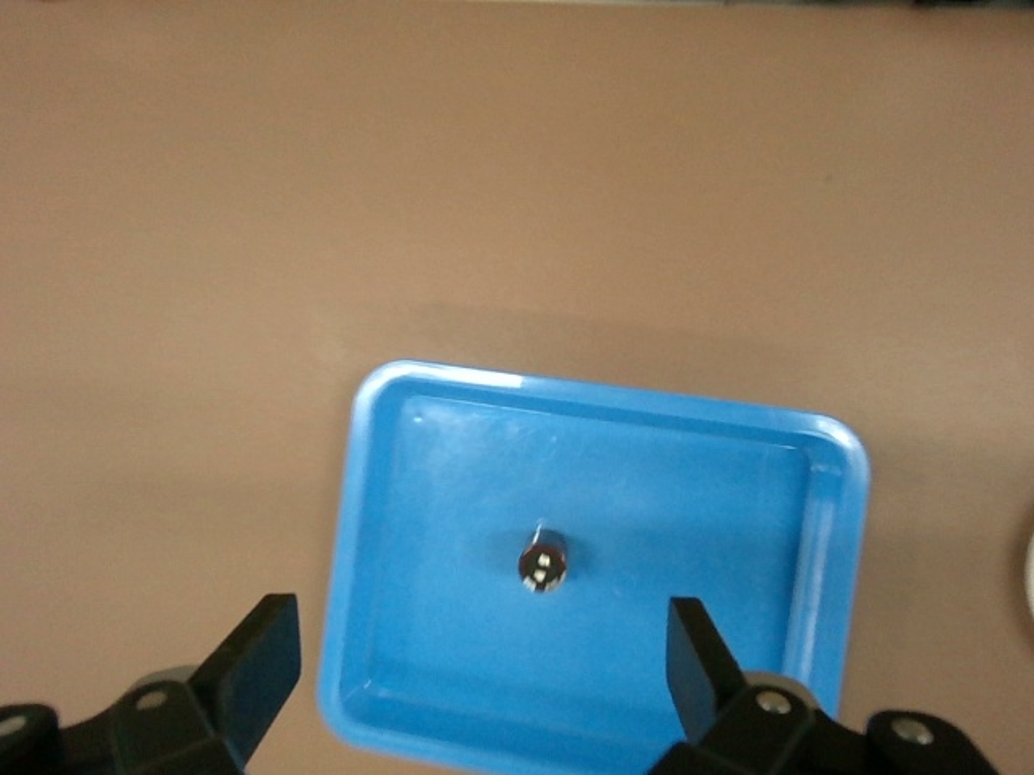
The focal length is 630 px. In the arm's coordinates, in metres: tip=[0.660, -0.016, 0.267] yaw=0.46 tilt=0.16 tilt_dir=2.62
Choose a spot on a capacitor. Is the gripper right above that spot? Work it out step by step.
Capacitor: pixel (543, 565)
Spot straight below the gripper: (544, 501)
Error right in the image ≈ 0.001 m
Error up in the image ≈ -0.034 m
Image right, in the arm's axes = (cos(yaw), sin(yaw)) = (cos(0.46), sin(0.46)) = (0.896, 0.444)
Image up, in the arm's axes = (-sin(yaw), cos(yaw)) = (-0.444, 0.896)
Move = error right · image right + error up · image up = 0.001 · (0.896, 0.444) + (-0.034) · (-0.444, 0.896) = (0.016, -0.030) m
Goal = tip + move = (0.660, -0.016) + (0.016, -0.030) = (0.676, -0.046) m
Length of the move = √(0.016² + (-0.030)²) = 0.034 m
Lined up (within 0.02 m)? 0.034 ≥ 0.02, so no
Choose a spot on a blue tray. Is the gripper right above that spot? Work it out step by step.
Blue tray: pixel (419, 485)
Spot straight below the gripper: (544, 501)
Error right in the image ≈ -0.089 m
Error up in the image ≈ 0.013 m
Image right, in the arm's axes = (cos(yaw), sin(yaw)) = (cos(0.46), sin(0.46)) = (0.896, 0.444)
Image up, in the arm's axes = (-sin(yaw), cos(yaw)) = (-0.444, 0.896)
Move = error right · image right + error up · image up = -0.089 · (0.896, 0.444) + 0.013 · (-0.444, 0.896) = (-0.086, -0.028) m
Goal = tip + move = (0.660, -0.016) + (-0.086, -0.028) = (0.574, -0.044) m
Length of the move = √((-0.086)² + (-0.028)²) = 0.090 m
Lined up (within 0.02 m)? 0.090 ≥ 0.02, so no
